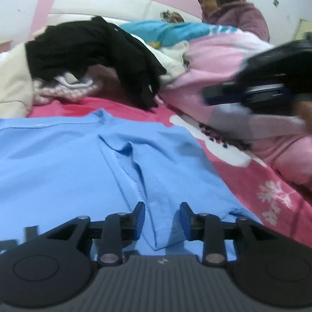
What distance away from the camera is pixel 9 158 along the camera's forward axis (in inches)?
6.55

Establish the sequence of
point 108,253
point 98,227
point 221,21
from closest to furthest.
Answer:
1. point 108,253
2. point 98,227
3. point 221,21

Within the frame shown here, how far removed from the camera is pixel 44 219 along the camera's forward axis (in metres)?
0.131

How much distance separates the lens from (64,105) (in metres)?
0.300

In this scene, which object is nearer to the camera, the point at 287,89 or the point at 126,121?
the point at 287,89

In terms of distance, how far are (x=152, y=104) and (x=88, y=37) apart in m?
0.196

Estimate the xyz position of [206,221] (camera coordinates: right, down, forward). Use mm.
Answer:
(27, 35, 88)

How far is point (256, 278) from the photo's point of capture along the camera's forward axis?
43mm

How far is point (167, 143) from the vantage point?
244 mm

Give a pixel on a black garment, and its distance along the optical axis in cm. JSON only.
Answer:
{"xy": [93, 54], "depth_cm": 29.5}

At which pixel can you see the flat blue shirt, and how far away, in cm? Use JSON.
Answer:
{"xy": [53, 163], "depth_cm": 18.4}

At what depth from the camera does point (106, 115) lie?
276mm

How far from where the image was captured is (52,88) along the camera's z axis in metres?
0.282

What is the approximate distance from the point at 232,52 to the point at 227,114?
14.4 cm

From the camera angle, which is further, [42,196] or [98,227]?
[42,196]

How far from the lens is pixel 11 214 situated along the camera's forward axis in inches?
4.71

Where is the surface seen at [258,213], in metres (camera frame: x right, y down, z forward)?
(0.145, 0.081, 0.215)

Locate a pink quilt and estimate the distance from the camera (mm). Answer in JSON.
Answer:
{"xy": [209, 62], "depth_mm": 346}

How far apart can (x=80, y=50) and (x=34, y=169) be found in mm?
243

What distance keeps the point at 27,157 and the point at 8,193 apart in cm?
5.7
